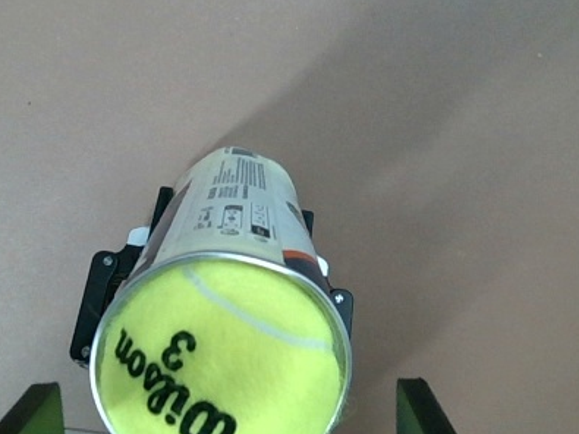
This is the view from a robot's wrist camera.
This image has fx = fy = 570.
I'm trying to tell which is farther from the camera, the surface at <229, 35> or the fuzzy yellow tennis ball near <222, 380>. The surface at <229, 35>.
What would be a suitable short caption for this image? Tennis ball in a can
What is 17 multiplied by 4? 68
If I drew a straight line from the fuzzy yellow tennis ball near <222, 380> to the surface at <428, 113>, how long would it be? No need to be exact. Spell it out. Ten inches.
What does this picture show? A can with a fuzzy yellow-green tennis ball at its open end is seen from above against a plain brownish surface, with black mechanical parts on either side of it.
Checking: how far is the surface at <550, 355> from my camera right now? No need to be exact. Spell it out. Sixteen inches.
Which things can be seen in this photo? A tennis ball, a labelled can, black mechanical parts, two dark gripper tips and a plain brownish surface.
